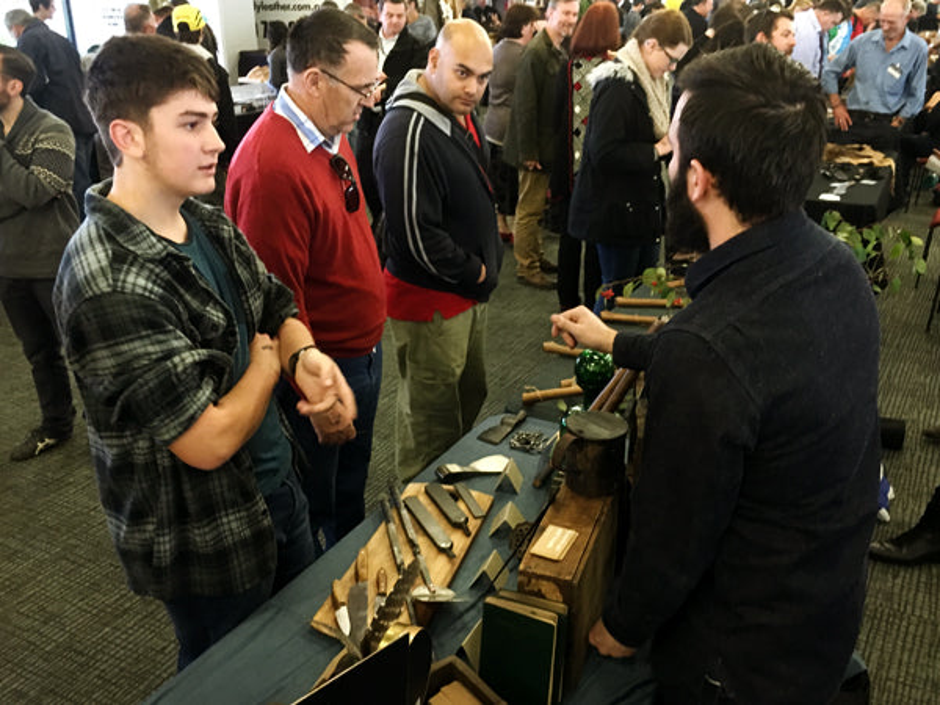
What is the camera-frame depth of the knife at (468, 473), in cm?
170.1
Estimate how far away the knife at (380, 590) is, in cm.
132.0
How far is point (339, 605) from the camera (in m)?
1.30
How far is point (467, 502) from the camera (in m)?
1.58
